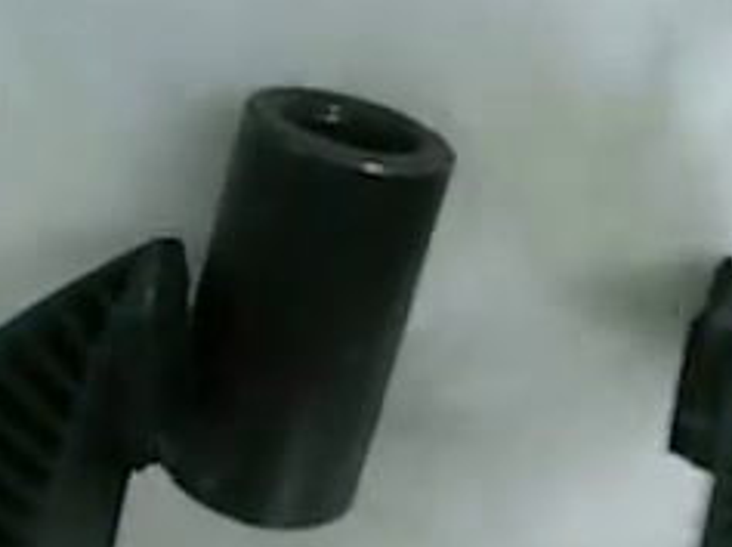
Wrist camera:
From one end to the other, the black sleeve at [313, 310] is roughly 42 mm.
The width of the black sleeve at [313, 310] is 20 mm.
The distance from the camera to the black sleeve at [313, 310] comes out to 127 mm.
